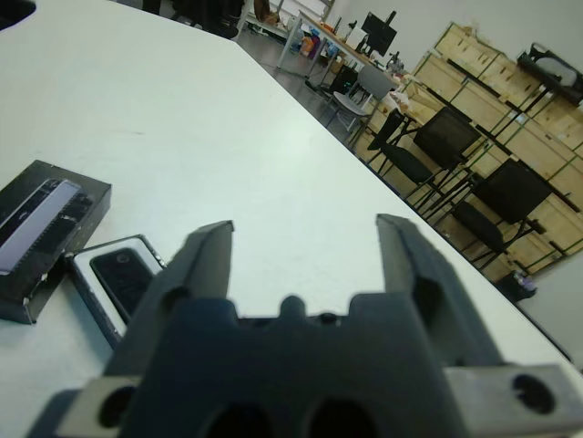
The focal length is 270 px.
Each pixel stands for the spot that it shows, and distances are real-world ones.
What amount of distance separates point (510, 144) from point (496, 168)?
295mm

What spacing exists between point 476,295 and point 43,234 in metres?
0.58

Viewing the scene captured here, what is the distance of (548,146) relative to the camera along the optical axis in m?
2.16

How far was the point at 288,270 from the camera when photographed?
29.2 centimetres

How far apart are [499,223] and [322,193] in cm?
256.0

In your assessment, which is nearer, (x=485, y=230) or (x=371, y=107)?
(x=485, y=230)

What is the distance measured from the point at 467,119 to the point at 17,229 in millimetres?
3267

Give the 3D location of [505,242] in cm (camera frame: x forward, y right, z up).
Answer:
(232.1, 176.1, -6.8)

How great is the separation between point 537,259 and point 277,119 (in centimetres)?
278.4

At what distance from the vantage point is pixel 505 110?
2.44 m

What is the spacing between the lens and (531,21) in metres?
2.40

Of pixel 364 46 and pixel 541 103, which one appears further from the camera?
pixel 364 46

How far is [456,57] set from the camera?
262.7 centimetres

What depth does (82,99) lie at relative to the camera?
12.36 inches

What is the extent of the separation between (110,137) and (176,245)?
15.9 centimetres

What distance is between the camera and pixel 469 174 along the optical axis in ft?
7.61

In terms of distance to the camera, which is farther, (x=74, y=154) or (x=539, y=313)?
(x=539, y=313)

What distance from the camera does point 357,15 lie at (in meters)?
4.05

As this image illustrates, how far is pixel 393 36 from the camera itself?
365.0 centimetres

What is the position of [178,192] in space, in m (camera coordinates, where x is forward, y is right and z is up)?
(0.289, -0.131, 0.045)

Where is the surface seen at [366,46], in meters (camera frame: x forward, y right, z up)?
(3.912, 0.954, 2.718)

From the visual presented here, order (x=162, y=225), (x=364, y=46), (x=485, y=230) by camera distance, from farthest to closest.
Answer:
(x=364, y=46) → (x=485, y=230) → (x=162, y=225)

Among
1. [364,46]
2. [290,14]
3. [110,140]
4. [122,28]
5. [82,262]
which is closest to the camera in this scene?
[82,262]
